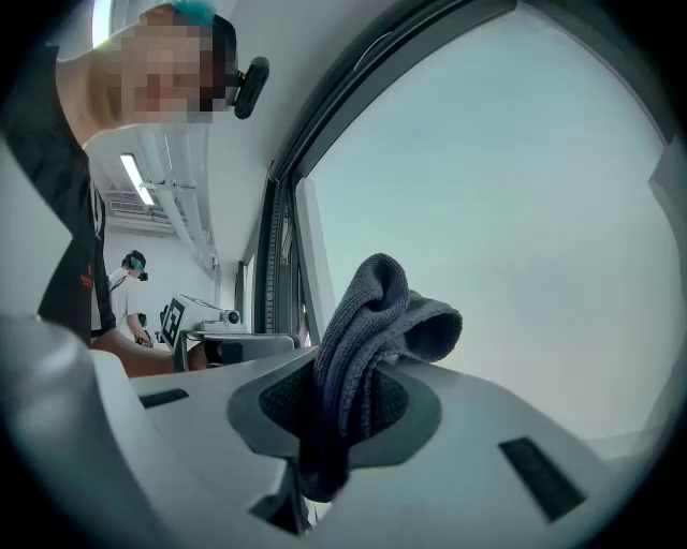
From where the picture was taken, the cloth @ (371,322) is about 0.081 metres away.
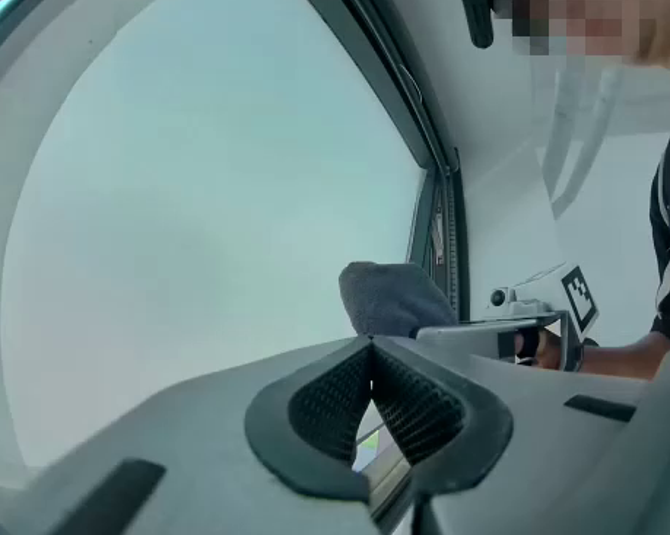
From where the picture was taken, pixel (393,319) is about 0.155 metres away.
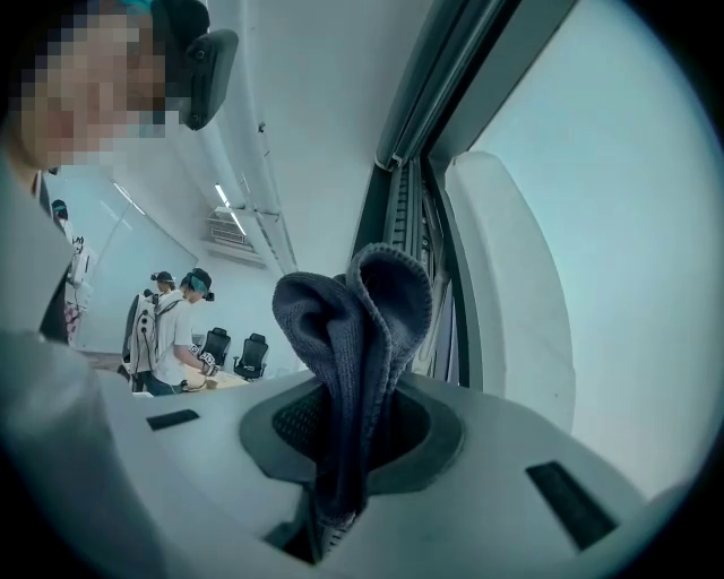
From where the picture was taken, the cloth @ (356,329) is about 0.083 metres away.
